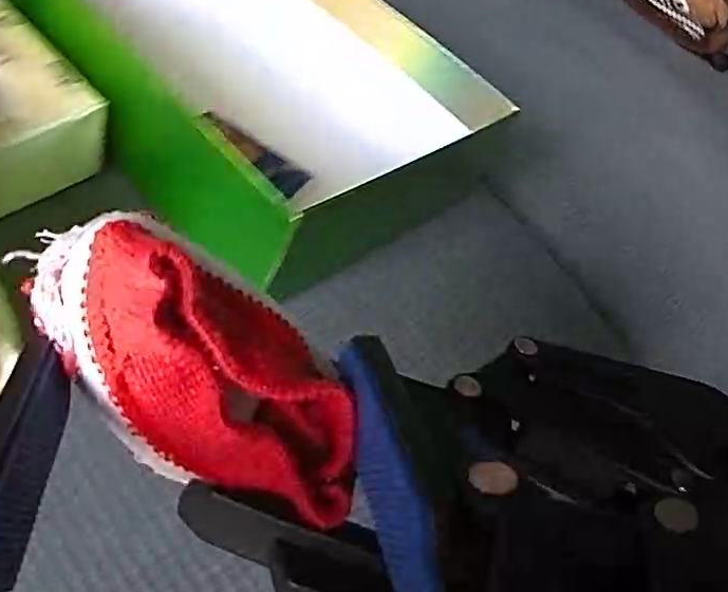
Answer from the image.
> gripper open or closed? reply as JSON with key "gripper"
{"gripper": "open"}
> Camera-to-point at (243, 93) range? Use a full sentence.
The point at (243, 93) lies at roughly 14.6 inches from the camera.
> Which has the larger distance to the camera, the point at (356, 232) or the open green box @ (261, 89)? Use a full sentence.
For the point at (356, 232) versus the open green box @ (261, 89), the deeper object is the open green box @ (261, 89).
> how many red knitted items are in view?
There is one red knitted item.
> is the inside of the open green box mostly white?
Yes, mostly white
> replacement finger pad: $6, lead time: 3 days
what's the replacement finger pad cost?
$6
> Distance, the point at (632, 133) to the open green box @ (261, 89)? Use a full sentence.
The distance from the point at (632, 133) to the open green box @ (261, 89) is 19.1 inches.
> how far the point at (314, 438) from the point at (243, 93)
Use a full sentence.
Going straight from the point at (314, 438) to the point at (243, 93) covers 12.1 inches.
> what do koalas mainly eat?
Koalas mainly eat eucalyptus leaves.
